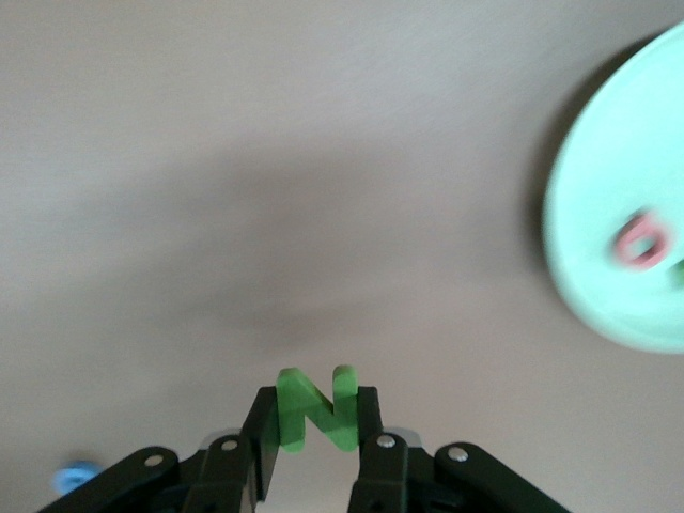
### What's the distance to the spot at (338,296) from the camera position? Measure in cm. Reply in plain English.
The spot at (338,296) appears at a camera distance of 28.1 cm.

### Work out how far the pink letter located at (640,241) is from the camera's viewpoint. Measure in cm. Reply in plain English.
The pink letter located at (640,241) appears at a camera distance of 25.8 cm.

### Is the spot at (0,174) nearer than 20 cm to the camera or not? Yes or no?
No

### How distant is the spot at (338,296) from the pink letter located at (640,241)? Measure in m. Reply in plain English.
The direct distance between the pink letter located at (640,241) and the spot at (338,296) works out to 0.196 m.

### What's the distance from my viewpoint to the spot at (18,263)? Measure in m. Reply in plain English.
The depth of the spot at (18,263) is 0.275 m.

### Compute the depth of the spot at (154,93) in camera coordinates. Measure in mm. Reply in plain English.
From the lens, the spot at (154,93) is about 242 mm away.

